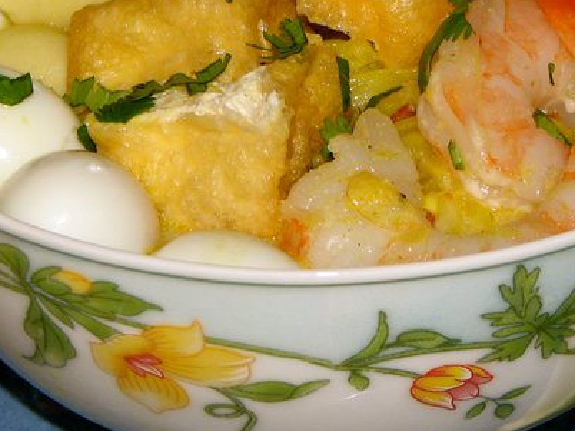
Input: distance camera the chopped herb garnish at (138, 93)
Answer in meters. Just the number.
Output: 0.346
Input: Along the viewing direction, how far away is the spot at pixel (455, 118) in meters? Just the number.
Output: 0.340
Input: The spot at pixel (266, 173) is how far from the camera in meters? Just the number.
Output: 0.337
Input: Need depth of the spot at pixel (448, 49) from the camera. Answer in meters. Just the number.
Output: 0.346
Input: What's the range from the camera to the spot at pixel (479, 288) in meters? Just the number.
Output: 0.300
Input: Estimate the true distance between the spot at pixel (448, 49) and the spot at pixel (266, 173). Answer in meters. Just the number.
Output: 0.038
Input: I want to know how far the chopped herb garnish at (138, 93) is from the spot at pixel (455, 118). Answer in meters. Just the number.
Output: 0.054
